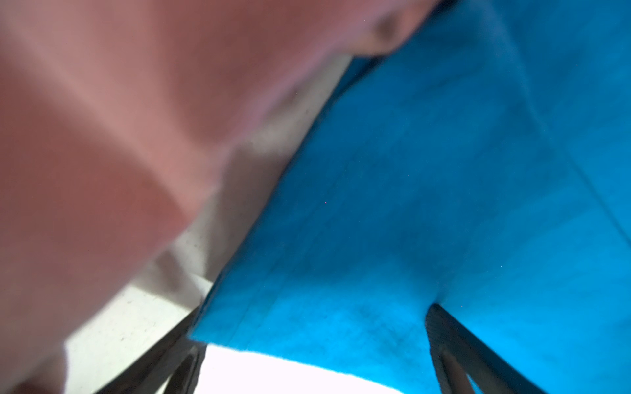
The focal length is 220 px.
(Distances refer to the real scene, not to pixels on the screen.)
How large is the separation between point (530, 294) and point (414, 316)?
0.046 metres

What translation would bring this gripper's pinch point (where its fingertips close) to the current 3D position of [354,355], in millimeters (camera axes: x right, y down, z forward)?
(17, 15, 2)

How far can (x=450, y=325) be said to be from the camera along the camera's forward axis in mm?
78

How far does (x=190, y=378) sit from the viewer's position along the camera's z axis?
8.2 cm

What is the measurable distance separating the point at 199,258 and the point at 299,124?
0.198 feet

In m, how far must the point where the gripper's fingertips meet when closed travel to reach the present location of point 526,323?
0.092

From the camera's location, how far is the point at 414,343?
0.320 ft

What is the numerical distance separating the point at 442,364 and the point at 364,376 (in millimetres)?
38

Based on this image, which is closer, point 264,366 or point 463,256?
point 463,256

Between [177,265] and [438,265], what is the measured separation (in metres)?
0.096

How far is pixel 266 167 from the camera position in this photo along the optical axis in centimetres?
6.7

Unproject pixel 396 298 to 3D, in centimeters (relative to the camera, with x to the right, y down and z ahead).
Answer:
(3.1, 3.8, 8.5)

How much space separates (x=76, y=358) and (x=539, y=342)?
0.737 feet

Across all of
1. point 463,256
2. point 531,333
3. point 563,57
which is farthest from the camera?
point 531,333

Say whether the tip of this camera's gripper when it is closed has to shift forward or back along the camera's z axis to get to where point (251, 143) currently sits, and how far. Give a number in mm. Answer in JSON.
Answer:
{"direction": "back", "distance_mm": 30}

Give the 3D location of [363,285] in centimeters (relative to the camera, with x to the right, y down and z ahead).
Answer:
(1.7, 3.1, 8.0)

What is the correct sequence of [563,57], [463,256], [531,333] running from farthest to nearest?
[531,333], [463,256], [563,57]

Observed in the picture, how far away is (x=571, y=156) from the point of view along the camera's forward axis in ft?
0.207

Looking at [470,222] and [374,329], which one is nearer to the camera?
[470,222]

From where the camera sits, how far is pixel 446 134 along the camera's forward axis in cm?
5.8

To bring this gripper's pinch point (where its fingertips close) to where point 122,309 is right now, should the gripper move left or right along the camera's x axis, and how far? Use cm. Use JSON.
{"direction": "left", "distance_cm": 8.3}

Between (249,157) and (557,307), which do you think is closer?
(249,157)

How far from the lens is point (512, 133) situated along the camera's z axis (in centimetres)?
5.9

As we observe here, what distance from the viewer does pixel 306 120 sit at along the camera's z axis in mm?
61

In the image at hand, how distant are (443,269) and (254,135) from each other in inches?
3.01

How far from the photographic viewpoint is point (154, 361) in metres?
0.065

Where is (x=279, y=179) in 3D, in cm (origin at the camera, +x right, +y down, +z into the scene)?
(-1.2, -0.4, 6.9)
